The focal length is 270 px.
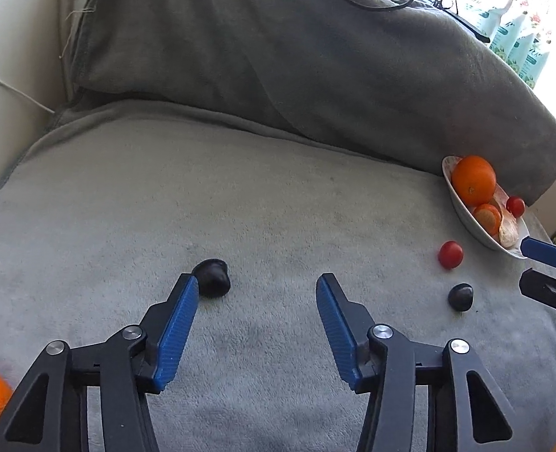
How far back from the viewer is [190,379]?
121 mm

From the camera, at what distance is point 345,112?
0.871 feet

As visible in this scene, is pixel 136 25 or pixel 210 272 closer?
pixel 210 272

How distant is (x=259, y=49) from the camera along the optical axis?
8.29 inches

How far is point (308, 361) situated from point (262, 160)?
17.9cm

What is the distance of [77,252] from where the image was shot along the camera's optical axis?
143 mm

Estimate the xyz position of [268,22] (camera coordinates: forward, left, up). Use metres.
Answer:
(0.191, 0.005, 0.176)

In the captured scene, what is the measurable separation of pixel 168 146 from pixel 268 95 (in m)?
0.110

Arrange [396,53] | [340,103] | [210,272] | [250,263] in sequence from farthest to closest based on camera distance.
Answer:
1. [340,103]
2. [396,53]
3. [250,263]
4. [210,272]

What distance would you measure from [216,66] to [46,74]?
19.0 cm

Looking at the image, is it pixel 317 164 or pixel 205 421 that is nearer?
pixel 205 421

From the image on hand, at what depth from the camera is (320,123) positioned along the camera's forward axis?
28.0 cm

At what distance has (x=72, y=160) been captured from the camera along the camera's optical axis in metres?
0.187

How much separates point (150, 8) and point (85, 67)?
0.085 metres

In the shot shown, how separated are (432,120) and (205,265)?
287 millimetres

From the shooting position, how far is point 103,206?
17.1cm

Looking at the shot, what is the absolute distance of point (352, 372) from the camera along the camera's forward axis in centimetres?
7.0

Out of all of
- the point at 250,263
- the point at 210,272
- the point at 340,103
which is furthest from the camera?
the point at 340,103

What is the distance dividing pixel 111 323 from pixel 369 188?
0.827ft

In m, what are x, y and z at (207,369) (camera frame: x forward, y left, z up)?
(0.127, 0.036, -0.077)

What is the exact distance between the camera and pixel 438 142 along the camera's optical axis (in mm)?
296

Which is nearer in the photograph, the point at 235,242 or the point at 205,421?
the point at 205,421

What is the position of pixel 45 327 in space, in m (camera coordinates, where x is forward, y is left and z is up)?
(0.106, 0.130, -0.062)
